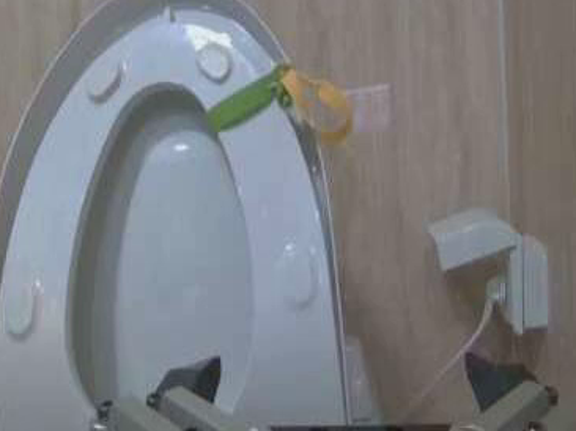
How far are the point at (7, 312) and the point at (211, 0) from each other?
Options: 0.169 m | 1.442 m | 0.706 m | 0.346 m
Answer: 0.346 m
Estimate how far from the lens the point at (213, 38) is.
Options: 0.851 m | 0.601 m
Answer: 0.601 m
Say whether the point at (277, 414) is located less than 0.9 m from the camera that shot this.
Options: No | Yes
Answer: Yes
Is the point at (211, 221) more in the foreground than the point at (454, 349)?
Options: No | Yes
Answer: Yes
